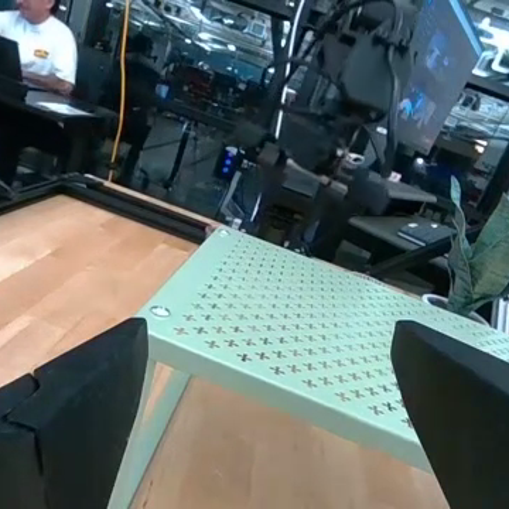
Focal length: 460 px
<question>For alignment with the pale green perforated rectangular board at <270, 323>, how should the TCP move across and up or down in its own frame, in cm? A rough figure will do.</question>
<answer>1 cm to the right, then 7 cm down</answer>
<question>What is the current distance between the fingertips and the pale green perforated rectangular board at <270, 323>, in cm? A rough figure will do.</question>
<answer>15 cm</answer>
